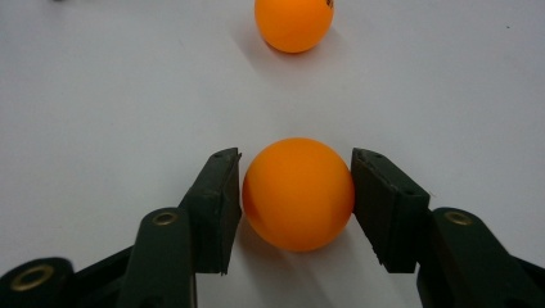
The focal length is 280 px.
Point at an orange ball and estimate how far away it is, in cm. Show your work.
Pixel: (297, 186)
Opposite edges: (245, 176), (351, 212)
Size in pixels = √((351 − 245)² + (212 − 176)²) = 112 px
True size ≈ 3.4 cm
Depth = focal length × true size / size in pixels = 280 × 3.4 / 112 = 8.5 cm
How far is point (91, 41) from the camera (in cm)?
14.6
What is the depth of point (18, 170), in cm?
11.5
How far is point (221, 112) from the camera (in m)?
0.134
